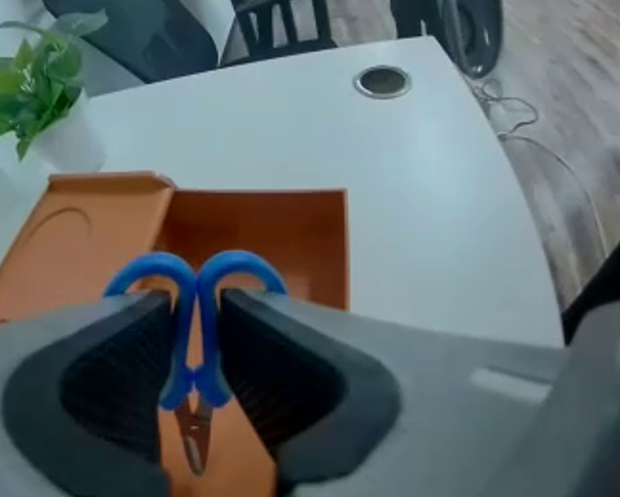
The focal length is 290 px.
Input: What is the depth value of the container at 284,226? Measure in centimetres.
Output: about 21.5 centimeters
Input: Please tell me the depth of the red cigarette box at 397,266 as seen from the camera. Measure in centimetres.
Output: I can't see the red cigarette box here.
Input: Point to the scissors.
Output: 199,287
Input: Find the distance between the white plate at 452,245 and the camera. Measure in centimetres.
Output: This photo doesn't show any white plate.
